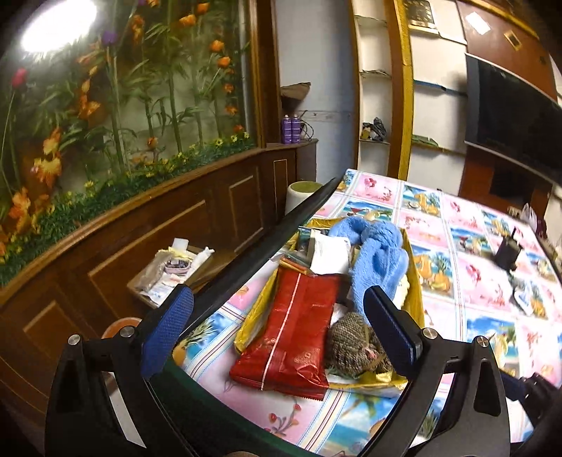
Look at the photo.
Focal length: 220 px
1. How far back from the lens is the blue towel @ (378,260)?
[a] 156 millimetres
[b] 229 millimetres
[c] 337 millimetres
[b] 229 millimetres
2. The spot at (287,380) or the gold box @ (416,281): which one is farther away from the camera?
[a] the spot at (287,380)
[b] the gold box @ (416,281)
[b] the gold box @ (416,281)
3. What's the z-distance of the spot at (144,292) from the camera?
[a] 409 millimetres
[b] 585 millimetres
[b] 585 millimetres
4. depth of the spot at (252,140) relative to the spot at (314,382), how much more
[a] 2504 millimetres
[b] 1704 millimetres
[c] 1159 millimetres
[d] 3681 millimetres
[c] 1159 millimetres
5. How far does the blue towel @ (378,260) sit from the spot at (363,317)?
[a] 175 millimetres
[b] 83 millimetres
[c] 57 millimetres
[d] 120 millimetres
[b] 83 millimetres
6. Find the distance between the spot at (363,317) and the camera.
[a] 116 millimetres
[b] 170 millimetres
[b] 170 millimetres
